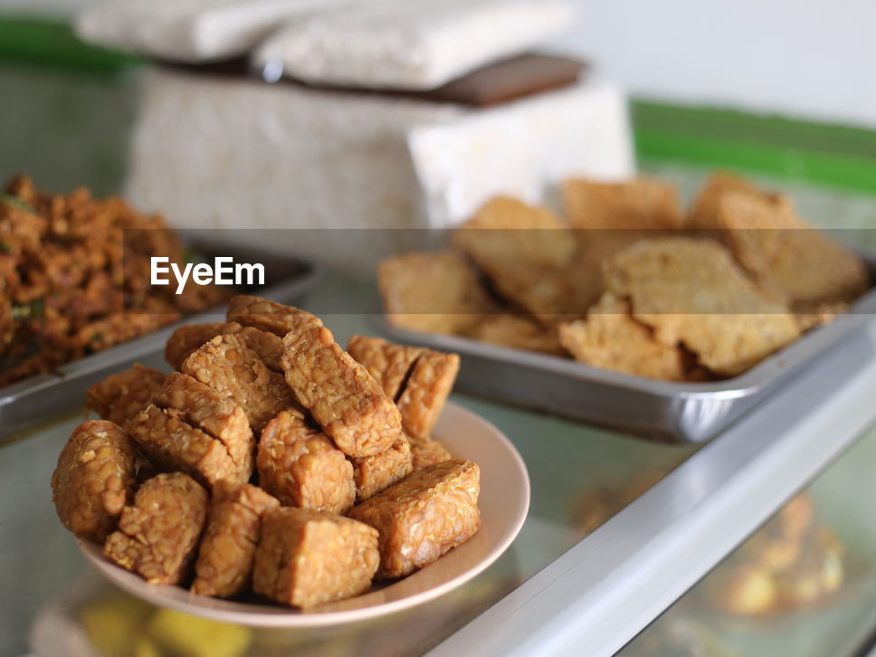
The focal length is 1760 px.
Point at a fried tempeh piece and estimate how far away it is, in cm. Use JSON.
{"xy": [701, 301], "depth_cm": 80.9}
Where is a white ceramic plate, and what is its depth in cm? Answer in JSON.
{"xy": [401, 591], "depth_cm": 62.7}
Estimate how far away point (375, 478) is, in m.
0.666
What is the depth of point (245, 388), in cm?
67.1
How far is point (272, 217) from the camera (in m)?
1.042
